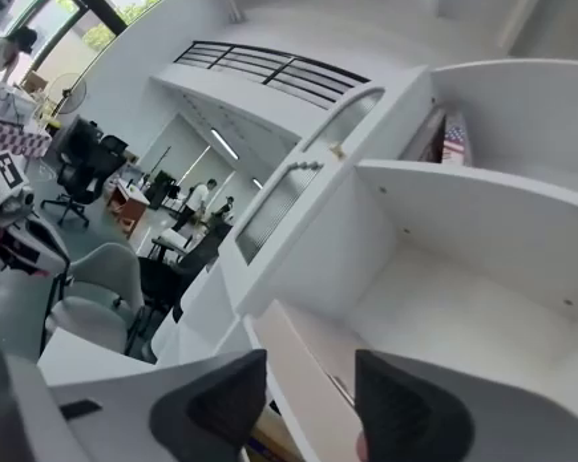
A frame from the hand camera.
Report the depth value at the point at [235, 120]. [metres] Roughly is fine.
About 3.45 metres.

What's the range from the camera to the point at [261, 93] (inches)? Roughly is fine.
About 94 inches.

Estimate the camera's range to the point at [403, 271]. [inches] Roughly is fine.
About 15 inches.

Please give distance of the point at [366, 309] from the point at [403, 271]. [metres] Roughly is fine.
About 0.12 metres.

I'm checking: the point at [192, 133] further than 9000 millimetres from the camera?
No.

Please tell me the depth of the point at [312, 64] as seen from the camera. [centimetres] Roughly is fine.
About 257 centimetres.

